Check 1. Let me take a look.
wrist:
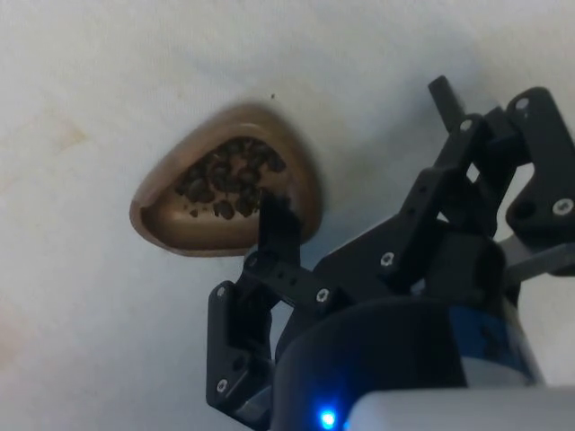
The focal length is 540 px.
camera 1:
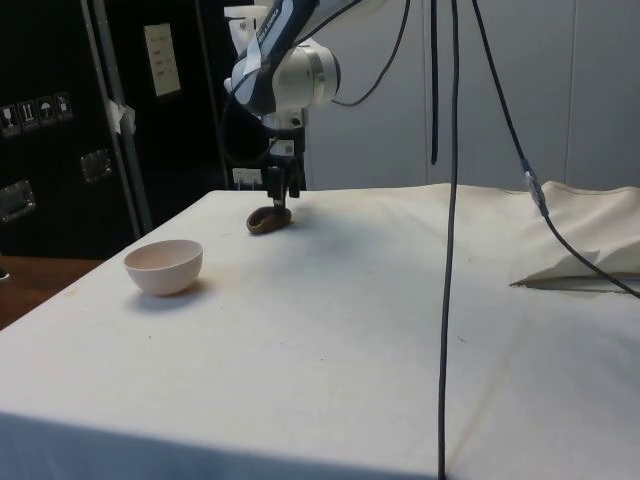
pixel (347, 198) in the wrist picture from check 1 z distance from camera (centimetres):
28.1
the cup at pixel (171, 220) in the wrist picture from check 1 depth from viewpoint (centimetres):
28.6
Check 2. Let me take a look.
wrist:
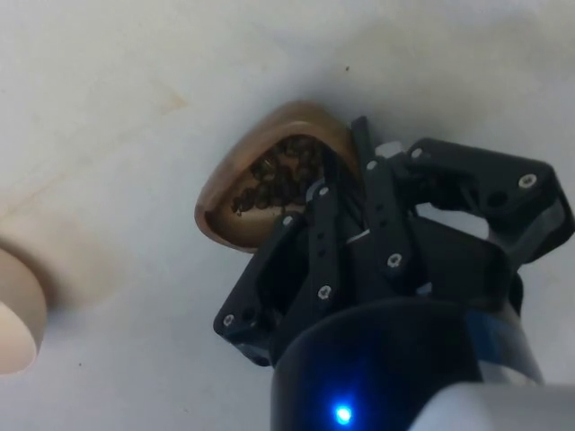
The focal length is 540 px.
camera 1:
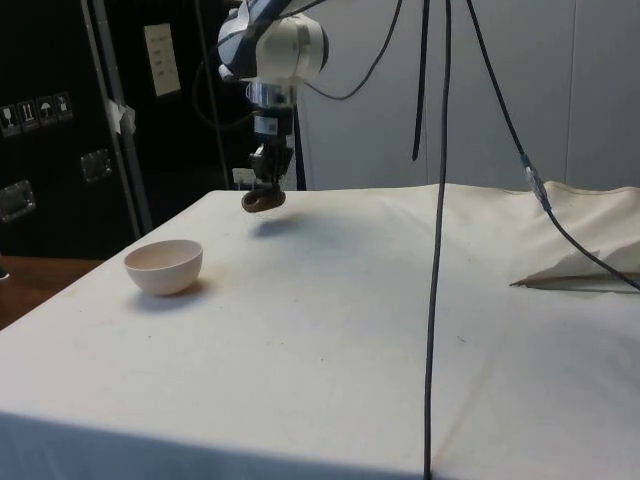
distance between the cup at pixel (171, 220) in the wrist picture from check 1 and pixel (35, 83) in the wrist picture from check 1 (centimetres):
8.9
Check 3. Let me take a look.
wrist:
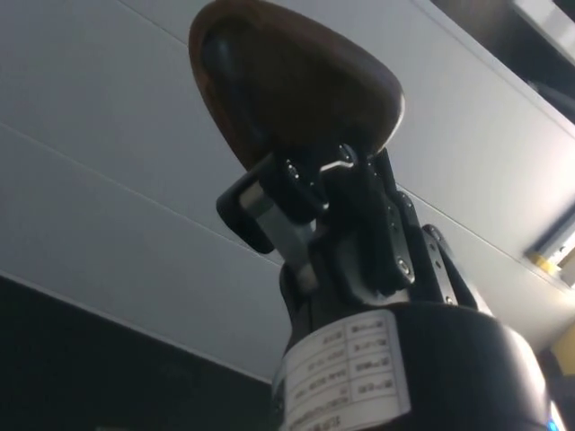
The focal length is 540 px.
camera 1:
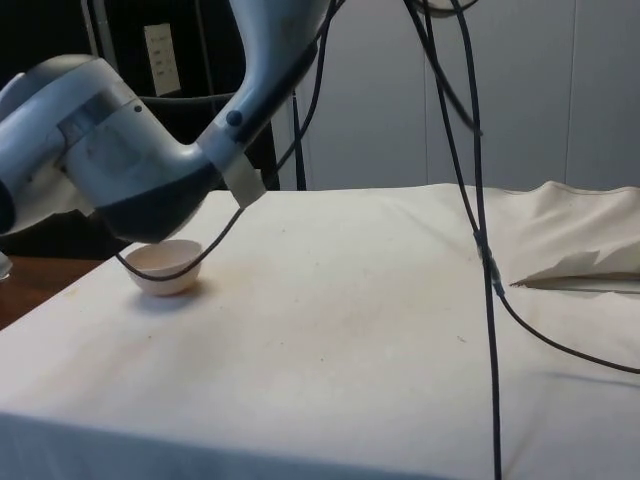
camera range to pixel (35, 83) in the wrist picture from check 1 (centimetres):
24.9
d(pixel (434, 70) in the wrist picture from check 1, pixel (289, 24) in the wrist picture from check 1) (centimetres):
6.6
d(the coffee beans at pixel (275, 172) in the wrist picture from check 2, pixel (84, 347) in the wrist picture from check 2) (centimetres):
30.4
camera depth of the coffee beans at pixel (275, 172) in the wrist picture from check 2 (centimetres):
26.4
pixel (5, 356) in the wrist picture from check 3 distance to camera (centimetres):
142.0
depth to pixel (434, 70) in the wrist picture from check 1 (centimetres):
24.2
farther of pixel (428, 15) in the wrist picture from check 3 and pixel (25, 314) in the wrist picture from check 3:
pixel (25, 314) in the wrist picture from check 3
